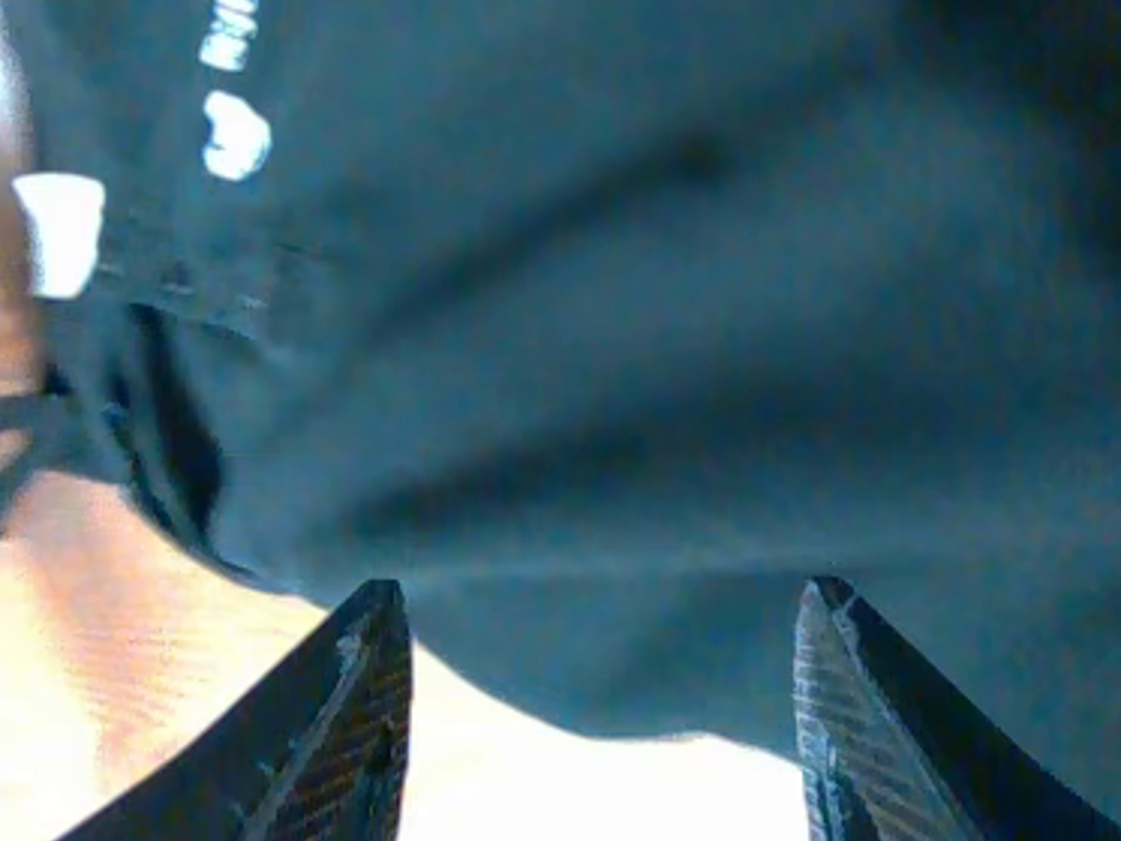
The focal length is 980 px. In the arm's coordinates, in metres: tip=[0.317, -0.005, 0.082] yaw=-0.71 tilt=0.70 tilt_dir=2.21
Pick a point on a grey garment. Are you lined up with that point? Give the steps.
Grey garment: at (915, 244)
Going straight down, the gripper lands at: (954, 391)
Gap right in the picture ≈ -0.010 m
Gap up in the picture ≈ 0.023 m
Picture right, in the arm's axes = (cos(yaw), sin(yaw)) = (cos(-0.71), sin(-0.71)) = (0.758, -0.652)
Picture up, in the arm's axes = (-sin(yaw), cos(yaw)) = (0.652, 0.758)
Move = gap right × picture right + gap up × picture up = -0.010 × (0.758, -0.652) + 0.023 × (0.652, 0.758) = (0.007, 0.024) m
New position = tip + move = (0.317, -0.005) + (0.007, 0.024) = (0.324, 0.019) m
Distance to move = √(0.007² + 0.024²) = 0.025 m
Lined up (within 0.02 m)? 0.025 ≥ 0.02, so no
